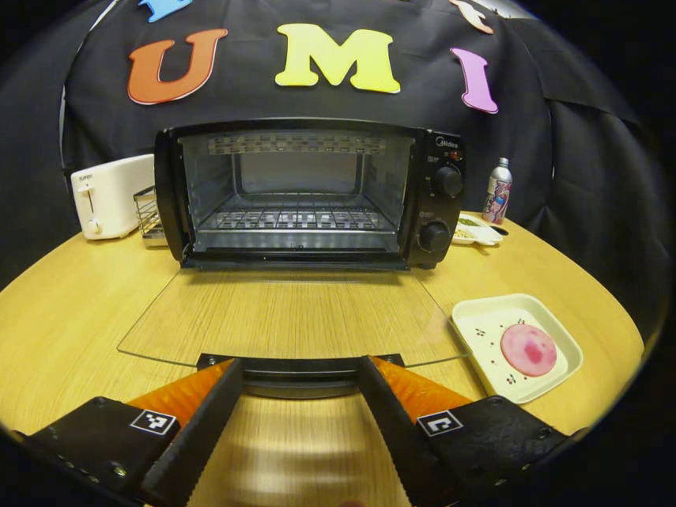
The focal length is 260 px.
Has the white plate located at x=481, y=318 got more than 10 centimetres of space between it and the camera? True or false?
True
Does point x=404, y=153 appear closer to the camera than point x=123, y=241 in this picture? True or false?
True
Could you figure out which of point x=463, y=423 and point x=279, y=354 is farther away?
point x=279, y=354
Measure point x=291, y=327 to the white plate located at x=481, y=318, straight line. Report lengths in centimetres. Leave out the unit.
19.5
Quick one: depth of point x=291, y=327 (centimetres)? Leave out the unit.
20.8
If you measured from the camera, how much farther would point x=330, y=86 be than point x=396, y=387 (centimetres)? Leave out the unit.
39.7
